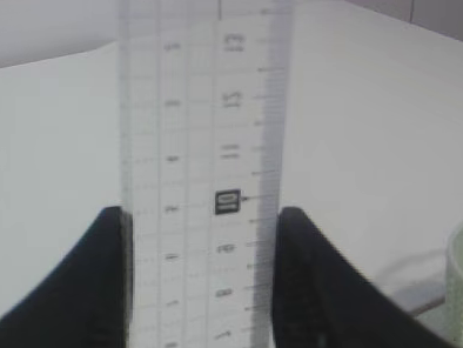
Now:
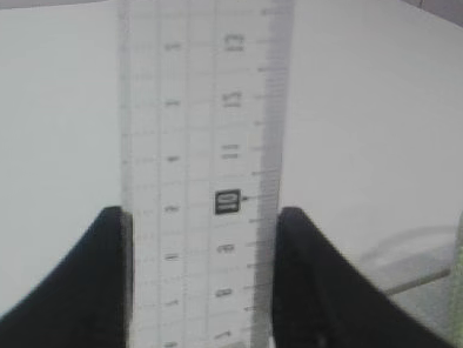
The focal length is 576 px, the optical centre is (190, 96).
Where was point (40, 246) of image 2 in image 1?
hidden
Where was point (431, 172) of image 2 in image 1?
[430, 193]
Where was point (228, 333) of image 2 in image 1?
moved
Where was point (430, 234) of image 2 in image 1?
[432, 259]
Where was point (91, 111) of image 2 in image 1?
[92, 164]
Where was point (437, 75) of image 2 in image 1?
[430, 92]
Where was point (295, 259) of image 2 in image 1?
on the gripper
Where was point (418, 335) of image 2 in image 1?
on the gripper
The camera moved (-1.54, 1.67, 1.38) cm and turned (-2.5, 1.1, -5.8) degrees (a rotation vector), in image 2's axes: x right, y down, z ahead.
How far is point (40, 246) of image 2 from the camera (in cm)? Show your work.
Same point in image 1: hidden, so can't triangulate
Estimated depth ≈ 36.3 cm
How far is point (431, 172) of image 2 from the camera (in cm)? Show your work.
Same point in image 1: (430, 193)
Lens distortion: small
With the camera's turn undone = (430, 193) rotated by (2.5, -1.1, 5.8) degrees = (406, 190)
Parallax in x = 406 − 431 = -25 px
Pixels from centre = 406 − 190 = 216 px
Depth = (focal length × move right − pixels from centre × move ahead) ÷ parallax = (576 × (-1.54) − 216 × 1.38) ÷ (-25) = (-887.04 − 298.08) ÷ (-25) = -1185.12 ÷ (-25) = 47.4 cm
